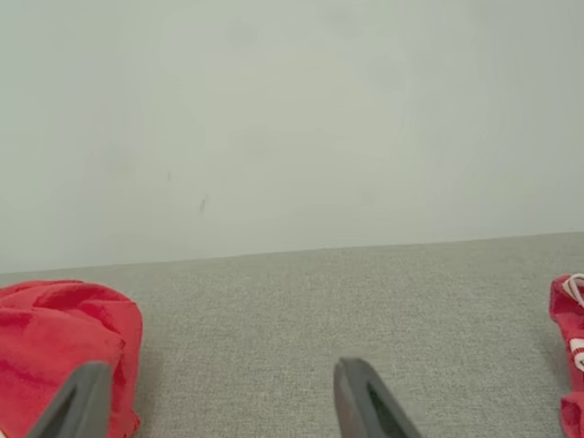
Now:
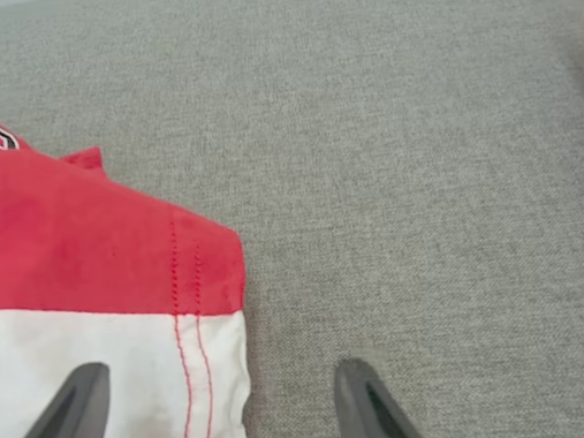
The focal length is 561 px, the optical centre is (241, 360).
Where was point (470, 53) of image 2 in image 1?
[471, 335]
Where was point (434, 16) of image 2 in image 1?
[447, 308]
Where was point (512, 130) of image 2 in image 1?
[498, 390]
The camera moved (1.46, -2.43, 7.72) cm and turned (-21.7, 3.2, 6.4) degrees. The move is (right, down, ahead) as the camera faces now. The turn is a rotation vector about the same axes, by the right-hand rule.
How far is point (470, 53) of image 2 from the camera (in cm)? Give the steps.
Match in image 1: (471, 335)
Lens distortion: small
Corrected for the turn = (471, 335) rotated by (21.7, -3.2, -6.4) degrees = (439, 84)
Shift in x = 439 − 470 = -31 px
Pixels from centre = 439 − 241 = 198 px
Depth = (focal length × move right − pixels from centre × move ahead) ÷ shift = (561 × 1.46 − 198 × 7.72) ÷ (-31) = (819.06 − 1528.56) ÷ (-31) = -709.5 ÷ (-31) = 22.9 cm
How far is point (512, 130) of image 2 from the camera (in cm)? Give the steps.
Match in image 1: (498, 390)
Lens distortion: small
Corrected for the turn = (498, 390) rotated by (21.7, -3.2, -6.4) degrees = (465, 144)
Shift in x = 465 − 512 = -47 px
Pixels from centre = 465 − 241 = 224 px
Depth = (focal length × move right − pixels from centre × move ahead) ÷ shift = (561 × 1.46 − 224 × 7.72) ÷ (-47) = (819.06 − 1729.28) ÷ (-47) = -910.22 ÷ (-47) = 19.4 cm
